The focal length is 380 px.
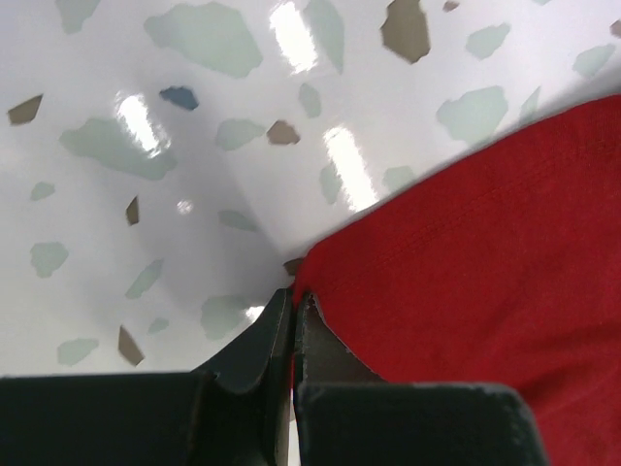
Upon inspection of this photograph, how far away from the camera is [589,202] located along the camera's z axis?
0.511 feet

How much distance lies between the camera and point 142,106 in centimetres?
12.0

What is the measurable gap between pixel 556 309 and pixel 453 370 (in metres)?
0.054

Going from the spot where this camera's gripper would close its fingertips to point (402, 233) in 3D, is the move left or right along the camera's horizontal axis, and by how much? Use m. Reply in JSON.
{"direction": "right", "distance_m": 0.042}

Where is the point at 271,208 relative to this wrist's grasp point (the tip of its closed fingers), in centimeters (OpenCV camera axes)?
(-0.9, -3.5, -1.0)

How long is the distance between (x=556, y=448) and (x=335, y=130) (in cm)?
20.8

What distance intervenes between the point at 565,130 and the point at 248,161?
0.400ft

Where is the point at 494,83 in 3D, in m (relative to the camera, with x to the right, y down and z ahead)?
(0.065, -0.056, 0.137)

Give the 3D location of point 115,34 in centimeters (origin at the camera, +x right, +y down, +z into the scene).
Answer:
(-6.1, -6.1, 11.3)

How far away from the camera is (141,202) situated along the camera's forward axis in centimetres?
13.0

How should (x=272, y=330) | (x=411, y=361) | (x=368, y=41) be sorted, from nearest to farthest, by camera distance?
(x=272, y=330), (x=368, y=41), (x=411, y=361)

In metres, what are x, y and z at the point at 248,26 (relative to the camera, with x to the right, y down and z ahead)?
(-0.021, -0.066, 0.118)

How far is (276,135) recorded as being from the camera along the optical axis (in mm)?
130

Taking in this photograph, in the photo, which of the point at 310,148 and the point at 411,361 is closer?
the point at 310,148

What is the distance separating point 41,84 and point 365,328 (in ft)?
0.463

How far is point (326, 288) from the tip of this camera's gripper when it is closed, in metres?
0.013

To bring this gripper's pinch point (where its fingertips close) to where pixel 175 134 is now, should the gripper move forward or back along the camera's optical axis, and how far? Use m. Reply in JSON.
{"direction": "back", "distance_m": 0.023}

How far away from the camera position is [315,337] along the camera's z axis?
9.5cm

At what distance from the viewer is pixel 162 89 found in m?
0.120

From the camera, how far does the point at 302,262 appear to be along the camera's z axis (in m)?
0.147

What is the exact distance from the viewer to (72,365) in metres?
0.146

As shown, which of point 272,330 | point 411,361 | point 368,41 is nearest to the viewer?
point 272,330

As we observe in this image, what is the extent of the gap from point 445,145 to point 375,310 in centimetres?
7.1

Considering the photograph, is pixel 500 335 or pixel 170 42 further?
pixel 500 335

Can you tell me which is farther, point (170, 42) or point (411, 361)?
point (411, 361)

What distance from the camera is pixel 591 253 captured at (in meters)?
0.164

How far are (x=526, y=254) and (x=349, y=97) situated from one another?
0.327 feet
